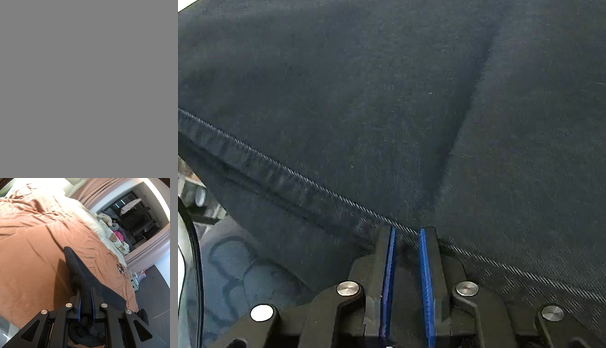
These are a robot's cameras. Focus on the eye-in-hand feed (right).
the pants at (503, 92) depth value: 15 cm
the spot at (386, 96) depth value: 16 cm
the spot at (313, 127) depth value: 16 cm
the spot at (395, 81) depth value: 17 cm
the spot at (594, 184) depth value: 12 cm
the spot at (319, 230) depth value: 14 cm
